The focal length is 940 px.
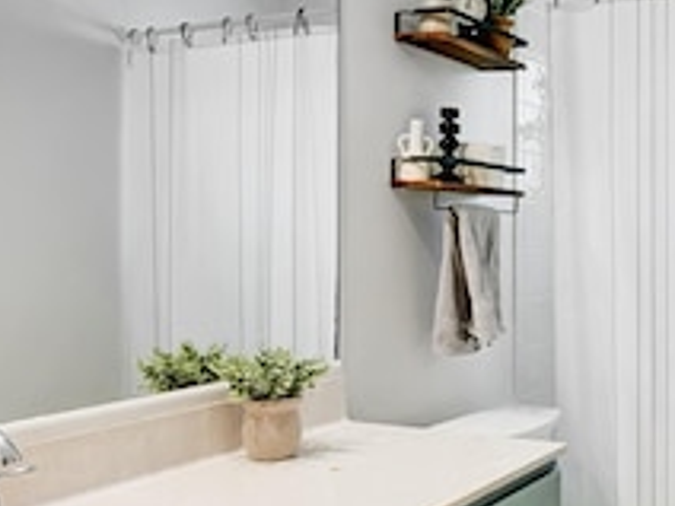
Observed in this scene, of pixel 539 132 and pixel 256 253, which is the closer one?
pixel 256 253

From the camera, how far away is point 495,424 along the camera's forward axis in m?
2.47

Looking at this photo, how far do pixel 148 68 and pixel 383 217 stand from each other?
690 millimetres

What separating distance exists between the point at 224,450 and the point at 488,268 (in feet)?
2.94

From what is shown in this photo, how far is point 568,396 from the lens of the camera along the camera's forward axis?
8.91ft

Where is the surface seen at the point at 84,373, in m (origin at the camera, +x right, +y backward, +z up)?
(-0.39, -1.74, -0.20)

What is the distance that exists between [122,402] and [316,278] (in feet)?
1.66

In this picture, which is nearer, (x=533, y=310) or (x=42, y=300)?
(x=42, y=300)

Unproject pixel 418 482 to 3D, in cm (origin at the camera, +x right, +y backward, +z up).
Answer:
(14, -160, -38)

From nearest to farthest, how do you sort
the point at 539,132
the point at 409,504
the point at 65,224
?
1. the point at 409,504
2. the point at 65,224
3. the point at 539,132

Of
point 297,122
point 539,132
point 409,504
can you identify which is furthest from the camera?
point 539,132

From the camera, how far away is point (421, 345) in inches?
96.2

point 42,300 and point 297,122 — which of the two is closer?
point 42,300

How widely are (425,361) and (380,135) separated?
0.59m

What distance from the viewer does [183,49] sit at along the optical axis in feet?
6.23

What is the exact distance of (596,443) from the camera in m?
2.68

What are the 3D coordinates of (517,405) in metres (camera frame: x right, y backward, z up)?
(0.54, -2.81, -0.46)

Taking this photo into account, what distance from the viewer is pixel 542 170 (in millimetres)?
2763

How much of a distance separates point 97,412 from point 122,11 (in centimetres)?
69

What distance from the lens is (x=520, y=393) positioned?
286 centimetres

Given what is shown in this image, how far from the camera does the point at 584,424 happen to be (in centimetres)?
269

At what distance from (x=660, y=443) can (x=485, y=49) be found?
120cm

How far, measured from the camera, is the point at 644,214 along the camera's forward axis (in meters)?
2.56
